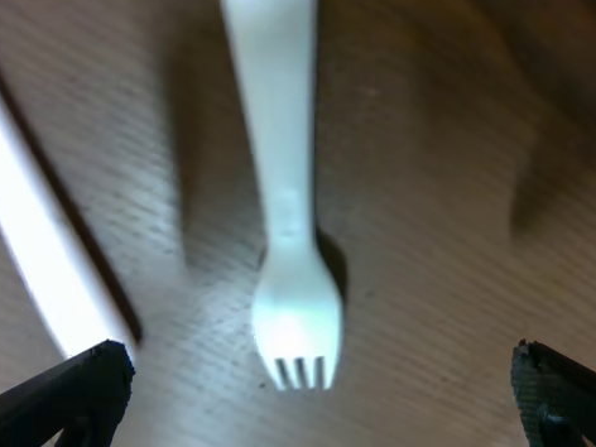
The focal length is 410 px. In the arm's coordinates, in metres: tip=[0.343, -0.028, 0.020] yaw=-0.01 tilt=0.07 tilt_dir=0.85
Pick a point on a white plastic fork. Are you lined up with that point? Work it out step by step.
White plastic fork: pixel (289, 245)
Where the gripper would land: (311, 305)
Gap right in the picture ≈ -0.005 m
Gap up in the picture ≈ 0.016 m
Picture right, in the arm's axes = (cos(yaw), sin(yaw)) = (cos(-0.01), sin(-0.01)) = (1.000, -0.010)
Picture up, in the arm's axes = (-sin(yaw), cos(yaw)) = (0.010, 1.000)
Move = gap right × picture right + gap up × picture up = -0.005 × (1.000, -0.010) + 0.016 × (0.010, 1.000) = (-0.005, 0.016) m
New position = tip + move = (0.343, -0.028) + (-0.005, 0.016) = (0.338, -0.012) m
Length of the move = √((-0.005)² + 0.016²) = 0.017 m
Lined up (within 0.02 m)? 0.017 < 0.02, so yes
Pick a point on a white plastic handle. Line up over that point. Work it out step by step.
White plastic handle: pixel (0, 182)
Where the gripper would land: (311, 305)
Gap right in the picture ≈ -0.081 m
Gap up in the picture ≈ 0.035 m
Picture right, in the arm's axes = (cos(yaw), sin(yaw)) = (cos(-0.01), sin(-0.01)) = (1.000, -0.010)
Picture up, in the arm's axes = (-sin(yaw), cos(yaw)) = (0.010, 1.000)
Move = gap right × picture right + gap up × picture up = -0.081 × (1.000, -0.010) + 0.035 × (0.010, 1.000) = (-0.081, 0.036) m
New position = tip + move = (0.343, -0.028) + (-0.081, 0.036) = (0.262, 0.008) m
Length of the move = √((-0.081)² + 0.036²) = 0.089 m
Lined up before the move (within 0.02 m)? 0.089 ≥ 0.02, so no
